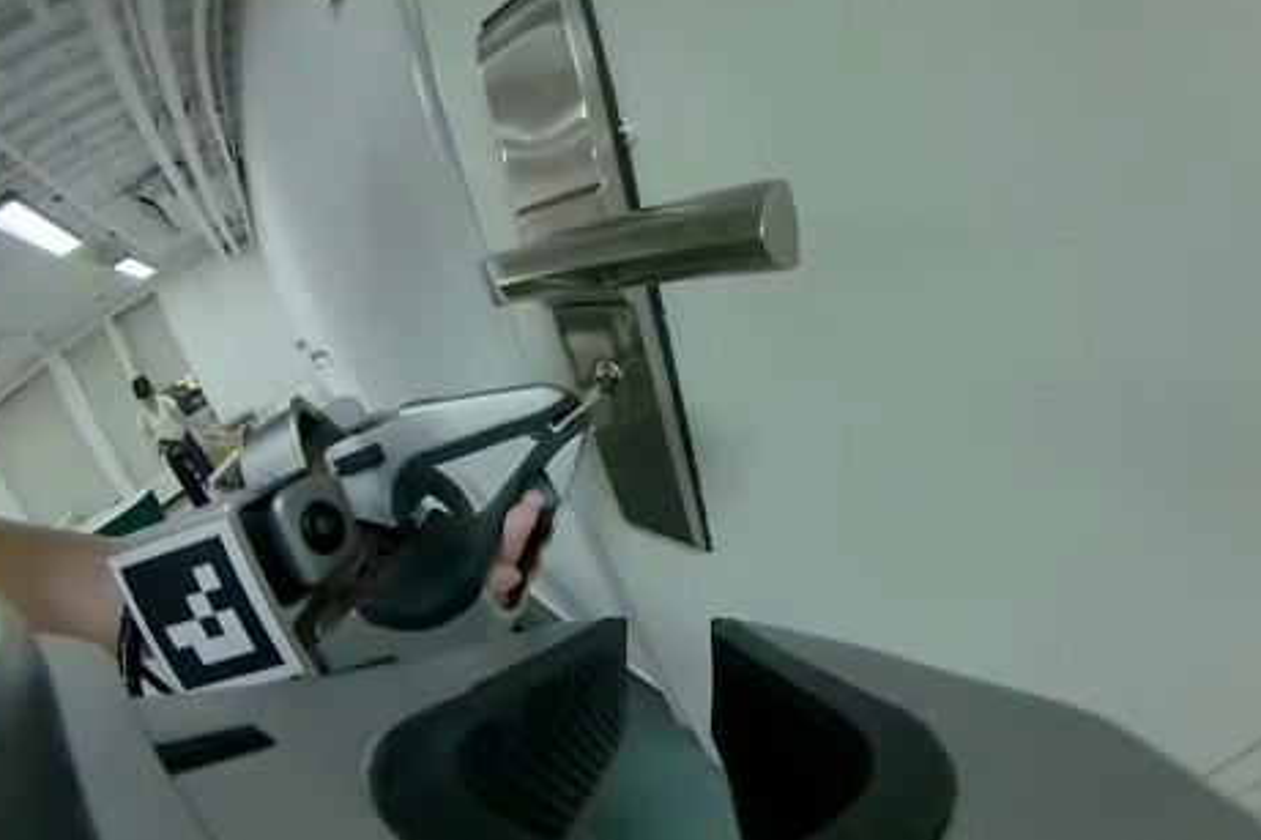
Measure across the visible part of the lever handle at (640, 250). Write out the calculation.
True size ≈ 2.0 cm
Edges: (636, 210), (645, 284)
Size in the image = sqrt((645 - 636)^2 + (284 - 210)^2) = 75 px
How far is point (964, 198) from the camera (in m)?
0.102
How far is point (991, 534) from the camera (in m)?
0.150
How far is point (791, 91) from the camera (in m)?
0.113
